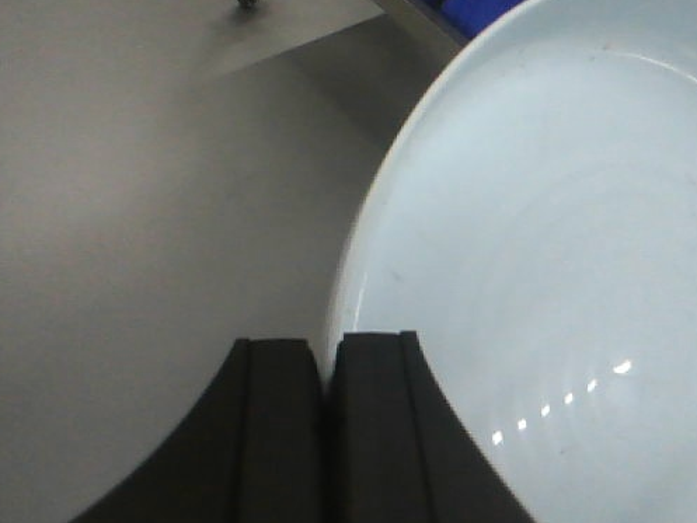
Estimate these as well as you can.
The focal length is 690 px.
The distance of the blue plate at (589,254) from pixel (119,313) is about 1.2 m.
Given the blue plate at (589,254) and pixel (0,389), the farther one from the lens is pixel (0,389).
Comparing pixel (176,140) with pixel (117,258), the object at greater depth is pixel (176,140).
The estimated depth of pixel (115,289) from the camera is 1.3 m.
